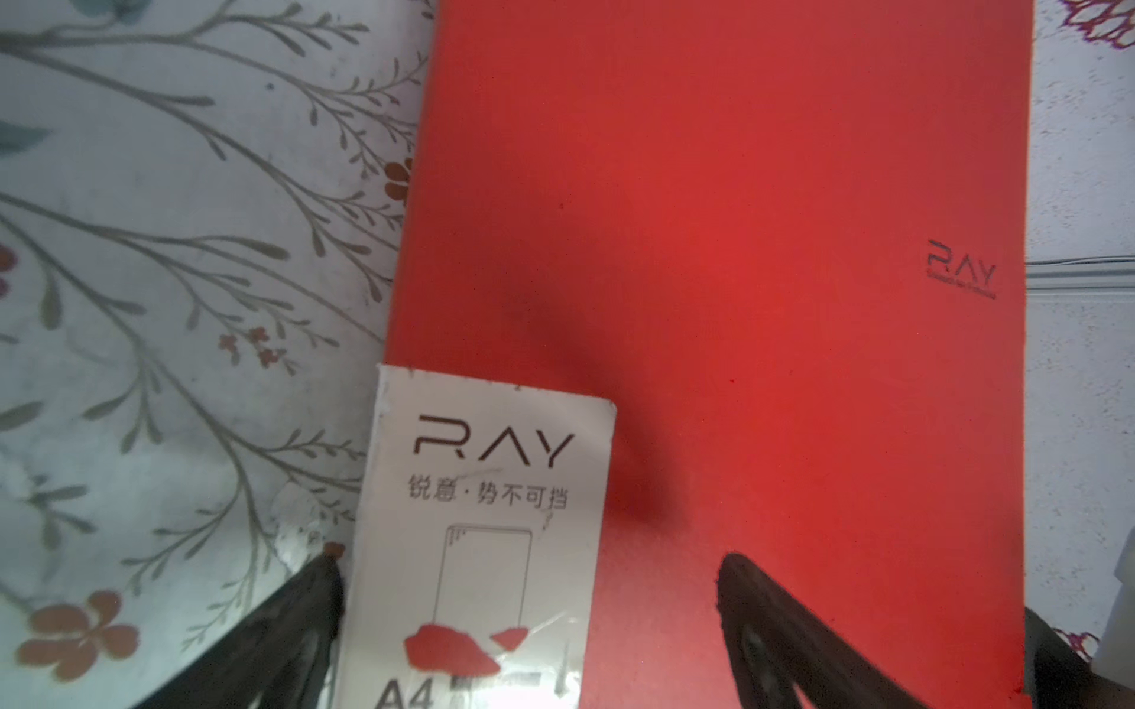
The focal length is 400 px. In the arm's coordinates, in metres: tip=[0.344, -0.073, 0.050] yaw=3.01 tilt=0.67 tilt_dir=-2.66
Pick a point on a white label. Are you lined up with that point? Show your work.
White label: pixel (467, 618)
Where the gripper would land if lowered vertically: (530, 581)
Gap right in the picture ≈ -0.015 m
Gap up in the picture ≈ -0.003 m
Picture right, in the arm's axes = (cos(yaw), sin(yaw)) = (cos(3.01), sin(3.01)) = (-0.991, 0.131)
Picture up, in the arm's axes = (-sin(yaw), cos(yaw)) = (-0.131, -0.991)
Move = gap right × picture right + gap up × picture up = -0.015 × (-0.991, 0.131) + (-0.003) × (-0.131, -0.991) = (0.015, 0.001) m
Goal = tip + move = (0.344, -0.073) + (0.015, 0.001) = (0.359, -0.072) m
Distance to move = √(0.015² + 0.001²) = 0.015 m
Lined up (within 0.02 m)? 0.015 < 0.02, so yes
